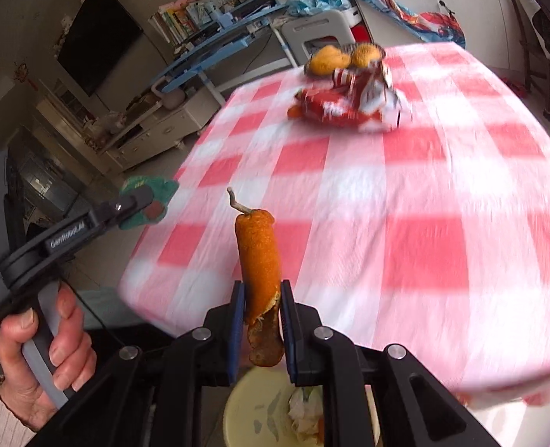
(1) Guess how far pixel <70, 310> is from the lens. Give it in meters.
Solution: 0.118 m
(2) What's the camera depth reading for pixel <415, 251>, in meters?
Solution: 0.129 m
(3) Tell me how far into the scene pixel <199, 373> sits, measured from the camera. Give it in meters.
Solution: 0.061 m
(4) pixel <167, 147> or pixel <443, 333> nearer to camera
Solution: Pixel <443, 333>
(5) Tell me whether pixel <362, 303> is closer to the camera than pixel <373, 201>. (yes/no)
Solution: Yes
